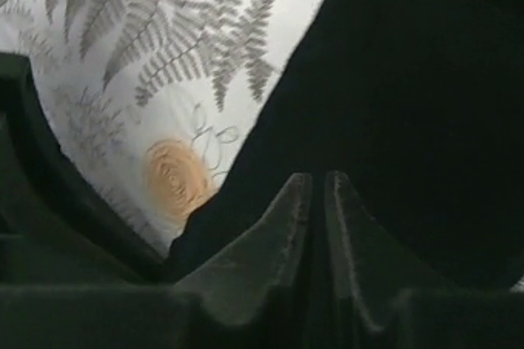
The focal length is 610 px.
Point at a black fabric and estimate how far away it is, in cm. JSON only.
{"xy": [489, 70], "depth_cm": 16.7}
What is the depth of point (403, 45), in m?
0.178
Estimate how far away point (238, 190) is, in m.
0.223
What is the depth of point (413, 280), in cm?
8.3
